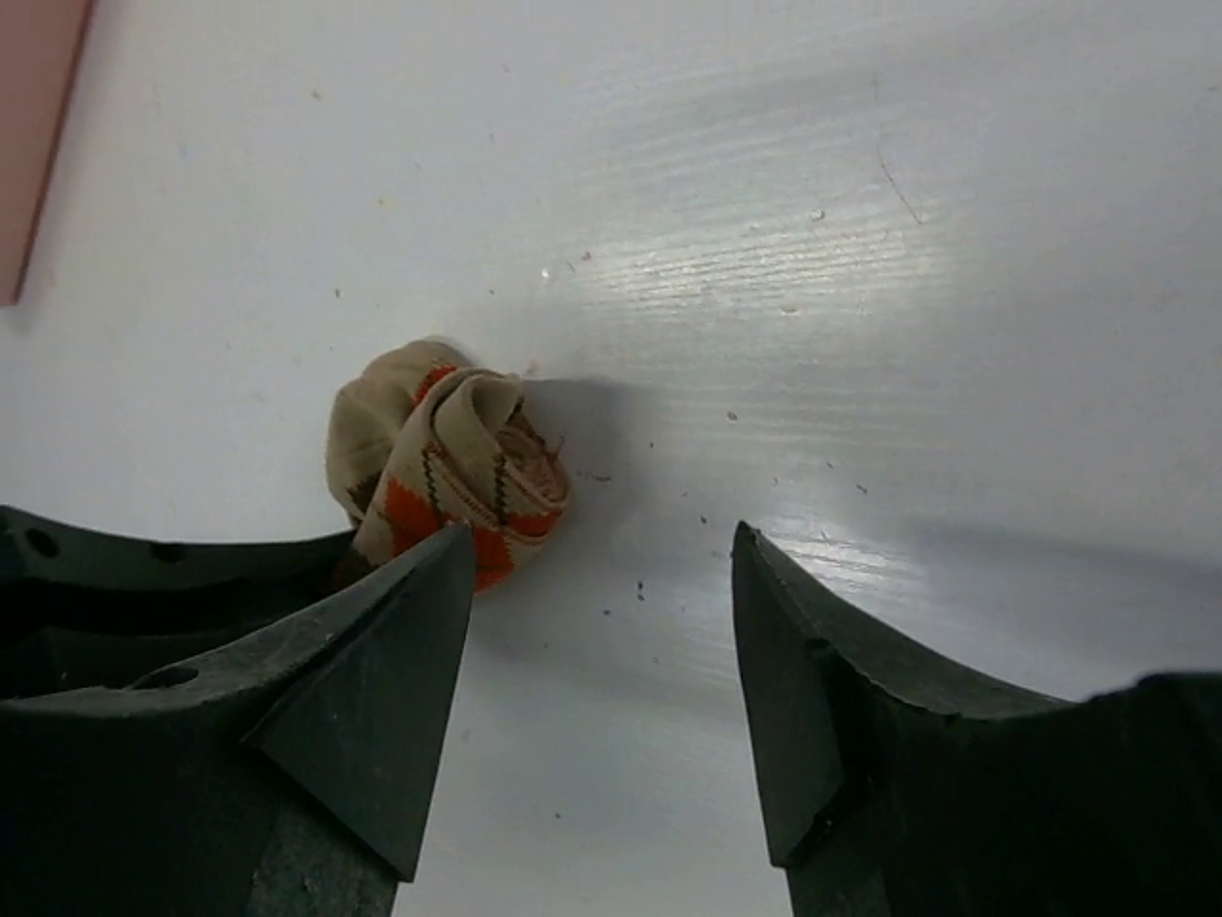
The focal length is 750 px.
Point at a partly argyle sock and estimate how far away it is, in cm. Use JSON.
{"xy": [434, 444], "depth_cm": 20.4}
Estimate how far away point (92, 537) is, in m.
0.175
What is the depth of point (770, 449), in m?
0.201
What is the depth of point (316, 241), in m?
0.299
